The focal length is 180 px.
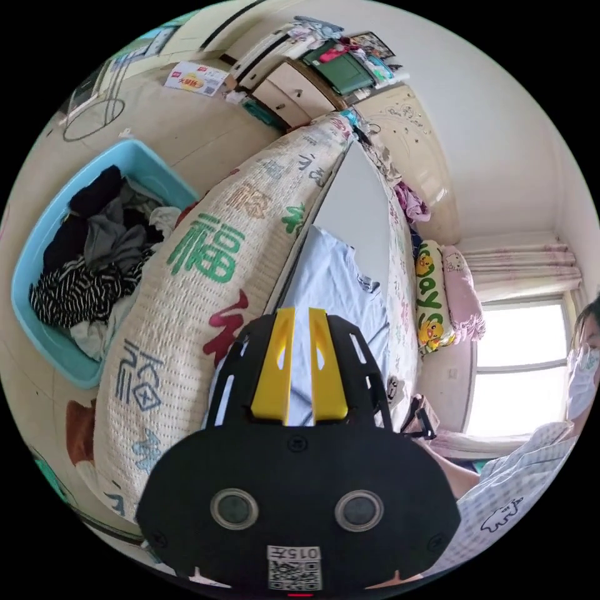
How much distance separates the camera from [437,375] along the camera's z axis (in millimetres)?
1382

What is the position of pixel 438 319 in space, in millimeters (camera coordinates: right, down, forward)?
(1037, 99, 1097)

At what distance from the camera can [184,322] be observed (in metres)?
0.19

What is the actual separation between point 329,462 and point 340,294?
0.39m

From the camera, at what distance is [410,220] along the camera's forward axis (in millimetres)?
1453

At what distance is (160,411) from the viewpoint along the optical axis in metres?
0.14

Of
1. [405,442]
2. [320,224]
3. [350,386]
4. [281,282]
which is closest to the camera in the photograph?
[405,442]

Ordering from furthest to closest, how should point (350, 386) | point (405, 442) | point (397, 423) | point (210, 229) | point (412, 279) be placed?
point (412, 279)
point (397, 423)
point (210, 229)
point (350, 386)
point (405, 442)

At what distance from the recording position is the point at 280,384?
0.236ft

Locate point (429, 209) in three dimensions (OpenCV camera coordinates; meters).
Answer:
(1.317, -1.012, 1.367)

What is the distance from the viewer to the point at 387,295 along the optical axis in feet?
2.23

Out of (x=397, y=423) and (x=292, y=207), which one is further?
(x=397, y=423)

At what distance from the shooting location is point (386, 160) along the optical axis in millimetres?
937

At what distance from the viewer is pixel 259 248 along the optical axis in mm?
280

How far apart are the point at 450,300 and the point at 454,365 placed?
2.525 feet

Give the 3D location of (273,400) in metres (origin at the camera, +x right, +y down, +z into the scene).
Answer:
(-0.012, 0.038, 0.066)

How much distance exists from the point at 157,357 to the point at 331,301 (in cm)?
33.0

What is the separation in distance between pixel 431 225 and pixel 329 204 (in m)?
2.02

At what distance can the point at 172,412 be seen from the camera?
0.508 ft

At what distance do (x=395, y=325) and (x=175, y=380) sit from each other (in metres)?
0.84

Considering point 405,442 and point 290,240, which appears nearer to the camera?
point 405,442

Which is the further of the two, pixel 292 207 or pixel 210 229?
pixel 292 207

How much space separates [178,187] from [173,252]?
33.2cm
